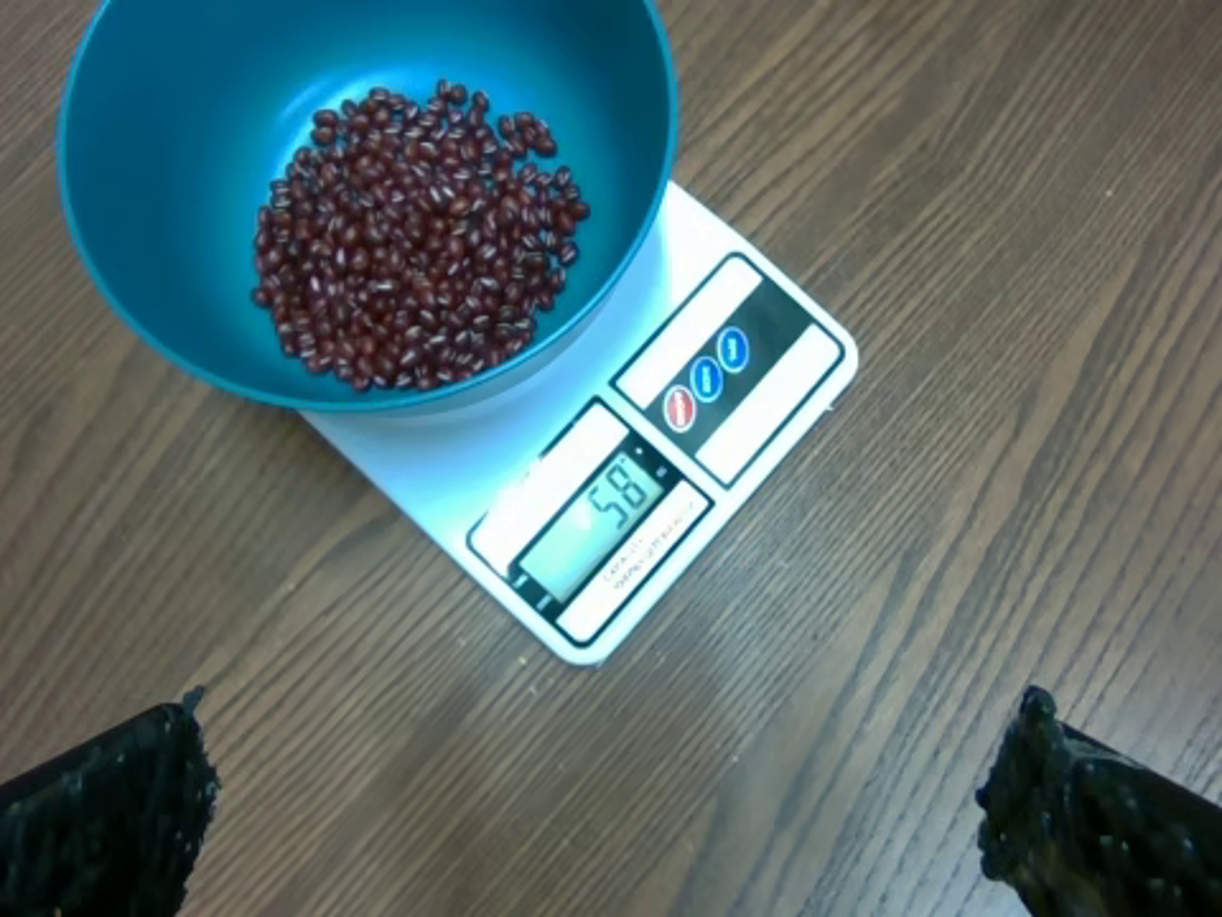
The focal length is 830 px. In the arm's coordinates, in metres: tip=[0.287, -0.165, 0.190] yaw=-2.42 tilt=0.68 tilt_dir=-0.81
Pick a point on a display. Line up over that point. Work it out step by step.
Display: pixel (619, 495)
Going straight down, the gripper lands at: (629, 684)
Error right in the image ≈ -0.003 m
Error up in the image ≈ 0.063 m
Image right, in the arm's axes = (cos(yaw), sin(yaw)) = (cos(-2.42), sin(-2.42)) = (-0.751, -0.661)
Image up, in the arm's axes = (-sin(yaw), cos(yaw)) = (0.661, -0.751)
Move = error right × image right + error up × image up = -0.003 × (-0.751, -0.661) + 0.063 × (0.661, -0.751) = (0.044, -0.045) m
Target = tip + move = (0.287, -0.165) + (0.044, -0.045) = (0.331, -0.210) m
Distance to move = √(0.044² + (-0.045)²) = 0.063 m
Already lined up (within 0.02 m)? 0.063 ≥ 0.02, so no
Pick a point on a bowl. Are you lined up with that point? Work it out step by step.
Bowl: pixel (207, 75)
Going straight down, the gripper lands at: (629, 684)
Error right in the image ≈ -0.133 m
Error up in the image ≈ 0.188 m
Image right, in the arm's axes = (cos(yaw), sin(yaw)) = (cos(-2.42), sin(-2.42)) = (-0.751, -0.661)
Image up, in the arm's axes = (-sin(yaw), cos(yaw)) = (0.661, -0.751)
Move = error right × image right + error up × image up = -0.133 × (-0.751, -0.661) + 0.188 × (0.661, -0.751) = (0.224, -0.053) m
Target = tip + move = (0.287, -0.165) + (0.224, -0.053) = (0.511, -0.218) m
Distance to move = √(0.224² + (-0.053)²) = 0.230 m
Lined up (within 0.02 m)? 0.230 ≥ 0.02, so no
